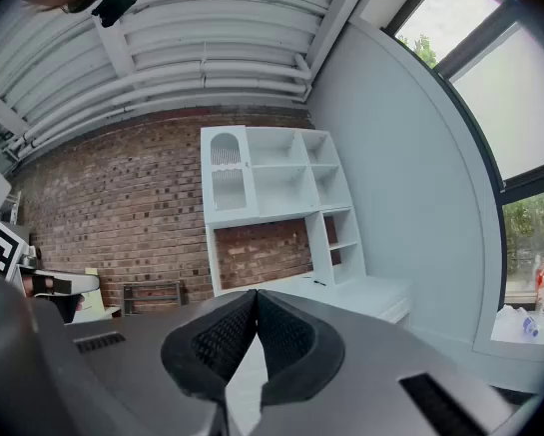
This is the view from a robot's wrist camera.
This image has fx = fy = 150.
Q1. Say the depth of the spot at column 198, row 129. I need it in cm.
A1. The depth is 118.6 centimeters.

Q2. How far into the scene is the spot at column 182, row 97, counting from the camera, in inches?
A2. It's about 40.9 inches away.

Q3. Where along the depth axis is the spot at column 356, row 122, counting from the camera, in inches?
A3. It's roughly 38.4 inches from the lens.

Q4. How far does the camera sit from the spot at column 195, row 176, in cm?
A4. About 110.1 centimeters.

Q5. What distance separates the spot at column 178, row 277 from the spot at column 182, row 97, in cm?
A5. Estimated: 158.9 centimeters.

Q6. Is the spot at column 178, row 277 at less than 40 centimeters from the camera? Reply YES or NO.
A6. NO.

